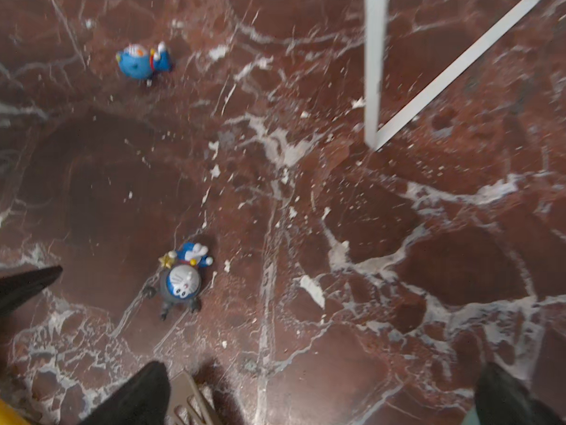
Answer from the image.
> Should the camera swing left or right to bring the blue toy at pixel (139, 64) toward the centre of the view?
Left.
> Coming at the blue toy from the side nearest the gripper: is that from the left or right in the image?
Right.
